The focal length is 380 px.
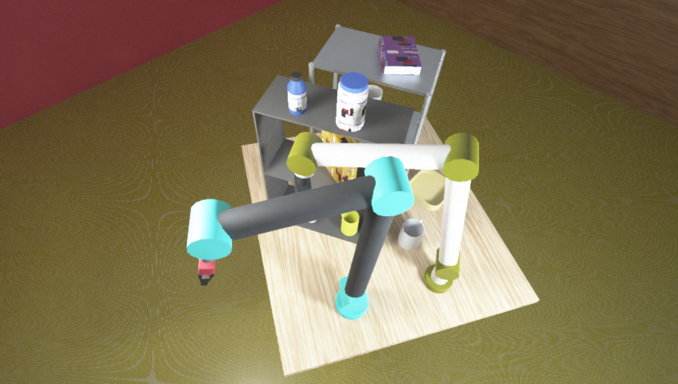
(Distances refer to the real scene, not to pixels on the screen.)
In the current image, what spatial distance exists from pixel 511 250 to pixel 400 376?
1.169 m

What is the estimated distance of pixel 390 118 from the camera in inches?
45.25

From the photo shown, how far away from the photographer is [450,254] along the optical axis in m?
1.246

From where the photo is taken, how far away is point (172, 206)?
8.812 ft

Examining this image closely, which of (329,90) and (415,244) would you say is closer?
(329,90)

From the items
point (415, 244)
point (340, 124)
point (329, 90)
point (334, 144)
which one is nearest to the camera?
point (334, 144)

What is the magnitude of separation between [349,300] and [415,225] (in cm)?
45.7

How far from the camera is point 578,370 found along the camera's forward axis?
2.151 meters

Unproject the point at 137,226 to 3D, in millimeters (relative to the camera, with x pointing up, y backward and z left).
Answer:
(-237, -2570, 1374)

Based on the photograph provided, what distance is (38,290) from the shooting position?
2275mm

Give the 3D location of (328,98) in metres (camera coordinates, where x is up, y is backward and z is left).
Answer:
(0.293, -1.189, 0.034)

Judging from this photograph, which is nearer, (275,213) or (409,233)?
(275,213)

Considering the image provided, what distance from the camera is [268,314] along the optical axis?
2254 mm

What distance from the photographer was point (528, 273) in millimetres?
2508

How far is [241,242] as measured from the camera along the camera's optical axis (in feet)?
8.321

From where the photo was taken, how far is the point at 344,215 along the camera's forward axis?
154.8cm

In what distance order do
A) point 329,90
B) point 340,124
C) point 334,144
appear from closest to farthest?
point 334,144 → point 340,124 → point 329,90

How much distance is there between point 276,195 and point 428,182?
0.710 metres

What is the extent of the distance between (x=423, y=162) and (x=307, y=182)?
0.363 metres

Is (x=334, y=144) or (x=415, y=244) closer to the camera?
(x=334, y=144)

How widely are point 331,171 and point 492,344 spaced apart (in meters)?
1.589

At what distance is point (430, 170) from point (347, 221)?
0.490 meters

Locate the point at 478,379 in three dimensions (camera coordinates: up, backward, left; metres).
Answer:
(-1.041, -2.096, -0.774)
